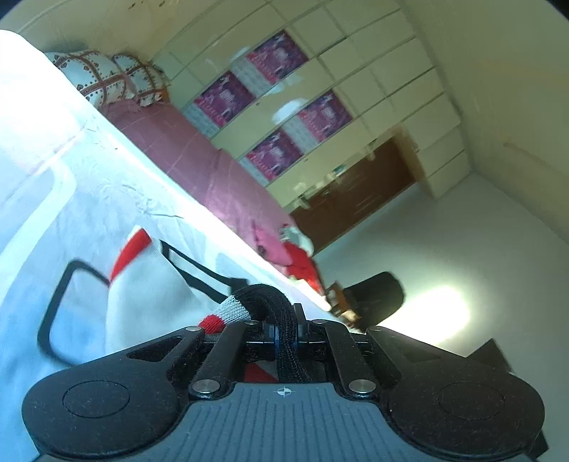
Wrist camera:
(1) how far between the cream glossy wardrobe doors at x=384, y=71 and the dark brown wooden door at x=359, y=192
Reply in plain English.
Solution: The distance separating the cream glossy wardrobe doors at x=384, y=71 and the dark brown wooden door at x=359, y=192 is roughly 69.7 inches.
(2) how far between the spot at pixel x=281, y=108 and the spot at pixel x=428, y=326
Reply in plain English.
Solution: The distance separating the spot at pixel x=281, y=108 and the spot at pixel x=428, y=326 is roughly 108.8 inches.
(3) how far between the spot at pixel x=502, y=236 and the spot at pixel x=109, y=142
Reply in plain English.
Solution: The distance separating the spot at pixel x=502, y=236 and the spot at pixel x=109, y=142 is roughly 139.1 inches.
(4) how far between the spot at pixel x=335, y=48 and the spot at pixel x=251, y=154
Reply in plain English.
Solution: The distance separating the spot at pixel x=335, y=48 and the spot at pixel x=251, y=154 is roughly 55.1 inches.
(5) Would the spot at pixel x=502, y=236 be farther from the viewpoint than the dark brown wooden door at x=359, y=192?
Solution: No.
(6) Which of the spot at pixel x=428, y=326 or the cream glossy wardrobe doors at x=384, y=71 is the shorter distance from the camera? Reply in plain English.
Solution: Between the cream glossy wardrobe doors at x=384, y=71 and the spot at pixel x=428, y=326, the nearer to the camera turns out to be the cream glossy wardrobe doors at x=384, y=71.
